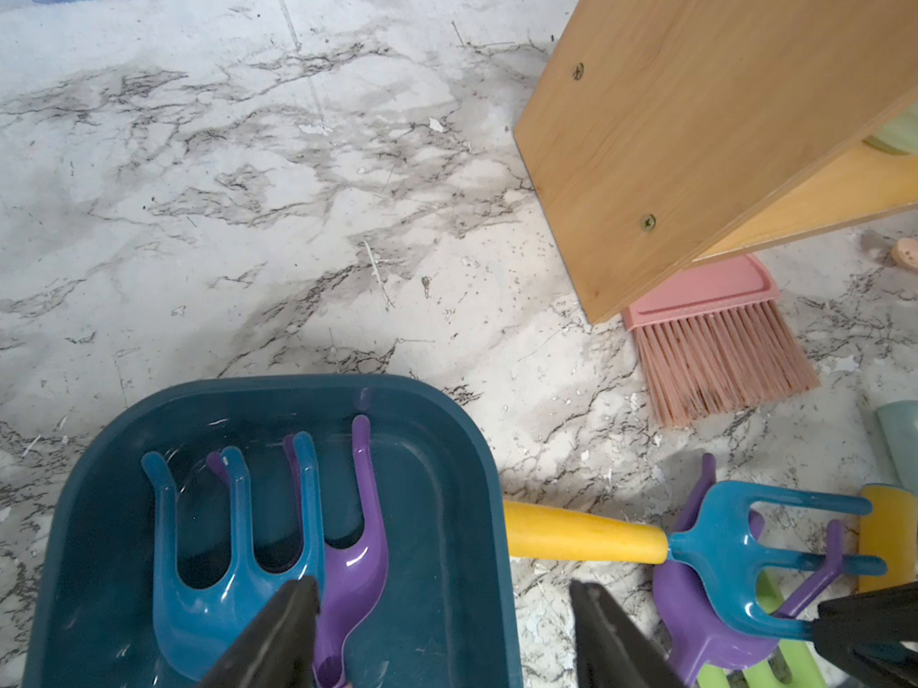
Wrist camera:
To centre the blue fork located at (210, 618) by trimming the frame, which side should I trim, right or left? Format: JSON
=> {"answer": "right"}
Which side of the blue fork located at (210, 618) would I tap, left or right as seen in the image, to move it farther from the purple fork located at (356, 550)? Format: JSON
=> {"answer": "right"}
